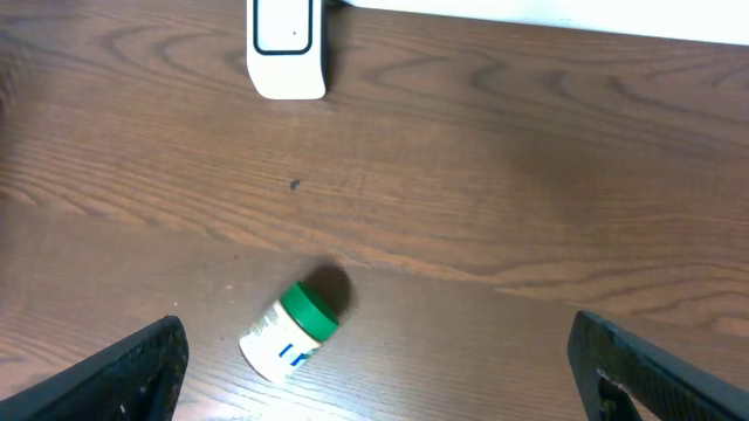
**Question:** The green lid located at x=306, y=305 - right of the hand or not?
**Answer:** No

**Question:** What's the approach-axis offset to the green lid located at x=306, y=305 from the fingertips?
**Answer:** Approx. 9.1 in

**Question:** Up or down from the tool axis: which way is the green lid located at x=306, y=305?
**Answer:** Down

